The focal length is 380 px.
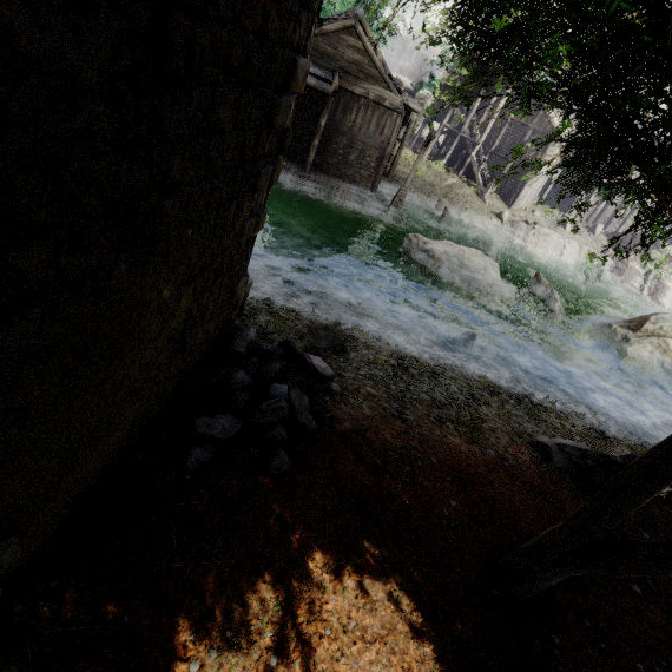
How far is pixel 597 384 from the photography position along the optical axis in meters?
17.4

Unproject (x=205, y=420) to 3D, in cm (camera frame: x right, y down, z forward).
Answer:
(-195, 125, 554)

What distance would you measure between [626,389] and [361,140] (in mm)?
21442

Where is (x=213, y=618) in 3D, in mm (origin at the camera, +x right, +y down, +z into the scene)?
(-1307, 3013, 3935)

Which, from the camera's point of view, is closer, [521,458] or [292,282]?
[521,458]

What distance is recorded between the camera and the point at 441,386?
1055cm

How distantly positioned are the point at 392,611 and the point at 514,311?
20002mm

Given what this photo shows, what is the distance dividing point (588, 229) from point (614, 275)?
615 cm

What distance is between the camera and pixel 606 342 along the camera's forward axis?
67.3 ft

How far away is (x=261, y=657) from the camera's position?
3808mm

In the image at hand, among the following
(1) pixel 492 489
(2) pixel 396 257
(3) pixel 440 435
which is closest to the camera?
(1) pixel 492 489

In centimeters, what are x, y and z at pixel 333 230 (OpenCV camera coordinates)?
(-21, -613, 2206)

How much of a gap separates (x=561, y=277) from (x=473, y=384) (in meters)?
23.3

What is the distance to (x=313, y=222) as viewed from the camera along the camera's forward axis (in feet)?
72.2

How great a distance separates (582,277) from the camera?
31.4 m

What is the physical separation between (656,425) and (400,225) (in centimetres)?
1807

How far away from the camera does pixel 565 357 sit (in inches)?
750

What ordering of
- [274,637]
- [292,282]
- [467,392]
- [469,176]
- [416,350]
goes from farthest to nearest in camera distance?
[469,176] → [292,282] → [416,350] → [467,392] → [274,637]

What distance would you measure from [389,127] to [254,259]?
1666 centimetres

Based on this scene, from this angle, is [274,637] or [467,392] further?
[467,392]

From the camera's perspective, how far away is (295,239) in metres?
18.8

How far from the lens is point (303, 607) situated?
4292 mm

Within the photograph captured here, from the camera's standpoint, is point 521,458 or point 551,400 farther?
point 551,400
